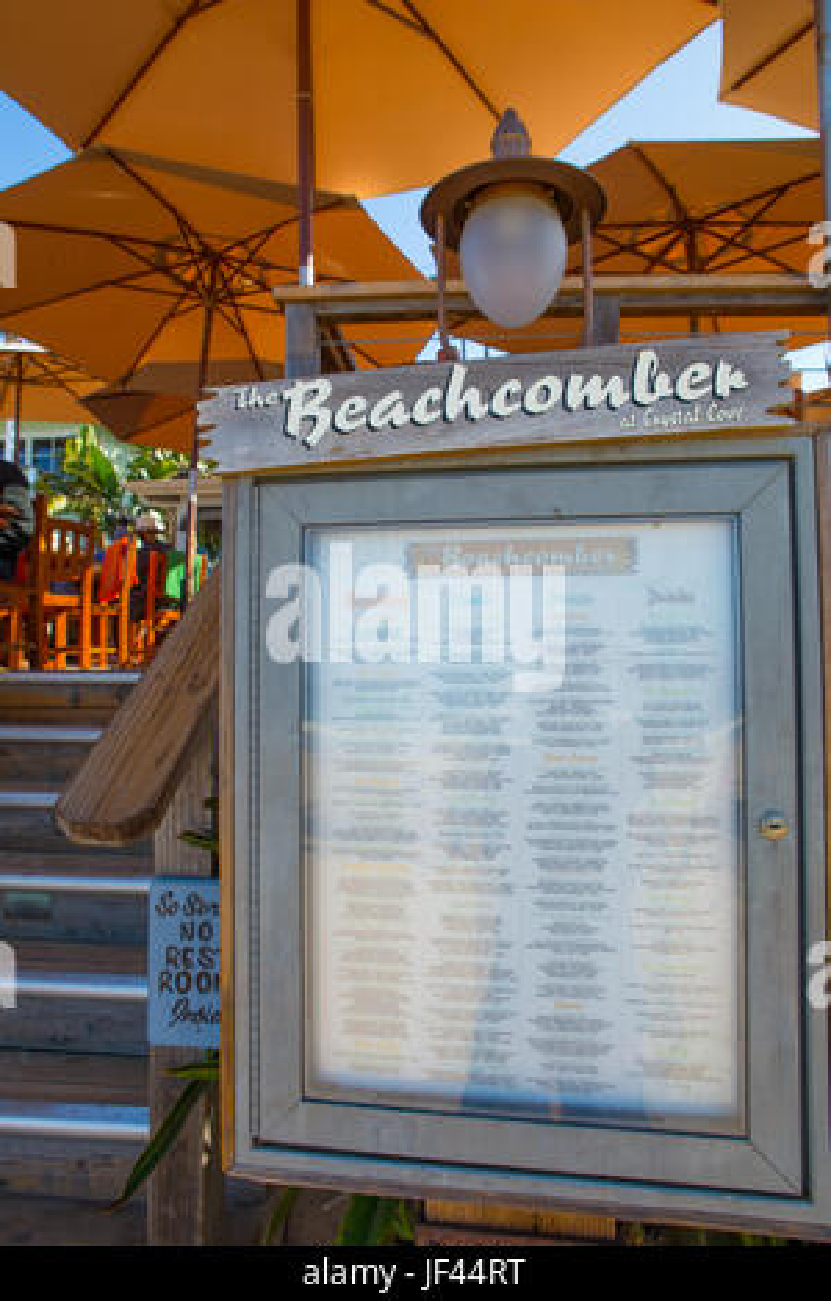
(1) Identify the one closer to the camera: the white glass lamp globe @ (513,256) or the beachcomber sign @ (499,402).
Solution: beachcomber sign
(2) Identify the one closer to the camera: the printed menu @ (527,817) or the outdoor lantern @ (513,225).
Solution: printed menu
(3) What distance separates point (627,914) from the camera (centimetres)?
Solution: 98.5
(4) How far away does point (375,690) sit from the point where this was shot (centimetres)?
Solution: 103.2
